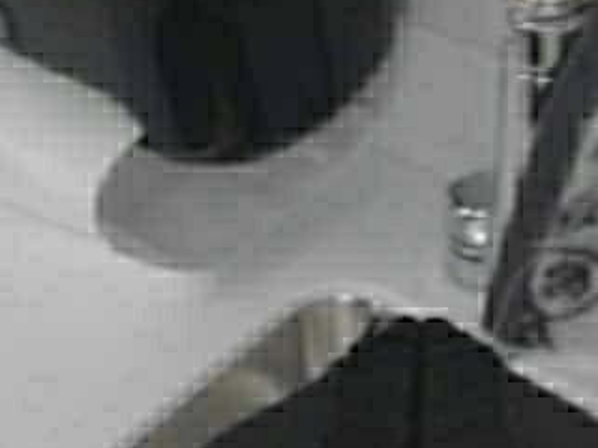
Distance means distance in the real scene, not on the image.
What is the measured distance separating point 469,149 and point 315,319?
5.17 inches

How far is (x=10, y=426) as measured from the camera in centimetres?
61.3

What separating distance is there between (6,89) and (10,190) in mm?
53

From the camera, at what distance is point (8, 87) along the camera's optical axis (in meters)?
0.651

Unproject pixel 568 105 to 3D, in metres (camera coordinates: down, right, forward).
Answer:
(-0.035, 0.079, 0.350)

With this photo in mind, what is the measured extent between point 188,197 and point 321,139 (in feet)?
0.277

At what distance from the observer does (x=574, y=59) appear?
0.351 metres

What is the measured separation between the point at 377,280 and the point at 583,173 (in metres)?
0.301

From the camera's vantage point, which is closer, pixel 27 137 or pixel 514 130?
pixel 514 130

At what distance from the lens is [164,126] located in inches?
22.53

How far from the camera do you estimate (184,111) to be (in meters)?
0.551

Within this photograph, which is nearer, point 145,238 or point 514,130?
point 514,130

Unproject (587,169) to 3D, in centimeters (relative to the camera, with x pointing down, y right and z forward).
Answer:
(-1.7, 8.8, 36.5)

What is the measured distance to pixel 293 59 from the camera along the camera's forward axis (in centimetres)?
58.0

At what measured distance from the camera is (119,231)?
0.672m

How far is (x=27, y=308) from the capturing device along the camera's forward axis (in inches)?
26.68

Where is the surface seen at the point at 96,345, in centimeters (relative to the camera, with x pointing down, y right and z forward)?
(6.4, -10.5, 64.9)

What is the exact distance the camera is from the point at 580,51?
1.150ft

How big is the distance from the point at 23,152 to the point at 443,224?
223 millimetres

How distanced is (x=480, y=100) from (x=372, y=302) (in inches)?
4.91
